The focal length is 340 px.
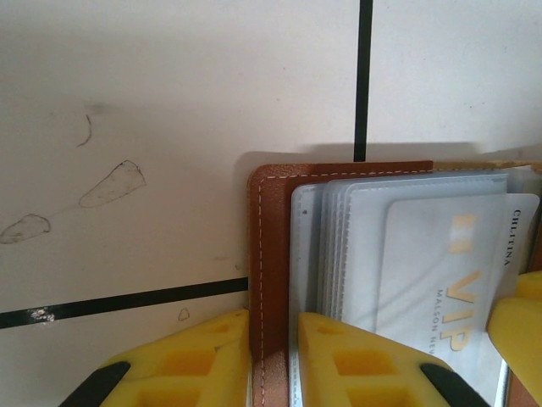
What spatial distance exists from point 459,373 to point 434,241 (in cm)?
5.0

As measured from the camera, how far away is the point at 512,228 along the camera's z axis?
3.92 inches

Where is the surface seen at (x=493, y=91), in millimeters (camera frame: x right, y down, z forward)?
(72, -37, 106)

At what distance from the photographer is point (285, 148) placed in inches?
3.48

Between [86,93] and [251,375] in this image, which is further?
[251,375]

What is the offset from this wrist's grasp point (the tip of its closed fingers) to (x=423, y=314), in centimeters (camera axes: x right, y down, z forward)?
(4.3, -0.3, 0.2)

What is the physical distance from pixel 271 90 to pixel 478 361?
4.26 inches

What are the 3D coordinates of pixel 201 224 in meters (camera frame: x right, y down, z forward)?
(-0.017, 0.005, 0.086)

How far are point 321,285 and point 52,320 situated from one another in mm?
67

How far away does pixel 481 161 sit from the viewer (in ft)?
0.362

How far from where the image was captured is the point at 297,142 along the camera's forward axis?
89 millimetres

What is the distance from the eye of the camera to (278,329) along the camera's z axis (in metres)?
0.092

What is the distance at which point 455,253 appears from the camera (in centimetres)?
9.5

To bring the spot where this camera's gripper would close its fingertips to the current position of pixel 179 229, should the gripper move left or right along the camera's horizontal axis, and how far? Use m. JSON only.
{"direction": "left", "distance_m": 0.024}

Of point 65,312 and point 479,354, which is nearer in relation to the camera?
point 65,312

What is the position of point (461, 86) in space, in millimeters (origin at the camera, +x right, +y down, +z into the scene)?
(59, -36, 102)

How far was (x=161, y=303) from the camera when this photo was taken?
0.285 feet

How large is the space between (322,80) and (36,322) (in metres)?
0.092

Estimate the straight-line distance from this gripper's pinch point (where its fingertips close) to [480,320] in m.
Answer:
0.066

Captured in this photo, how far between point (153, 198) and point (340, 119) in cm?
5.3

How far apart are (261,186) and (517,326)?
3.35 inches

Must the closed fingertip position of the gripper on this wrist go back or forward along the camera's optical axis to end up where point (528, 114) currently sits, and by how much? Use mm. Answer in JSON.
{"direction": "forward", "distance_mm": 19}

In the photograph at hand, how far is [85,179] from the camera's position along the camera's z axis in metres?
0.075

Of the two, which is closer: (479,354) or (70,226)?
(70,226)

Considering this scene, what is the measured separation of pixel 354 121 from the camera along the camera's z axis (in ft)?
0.305
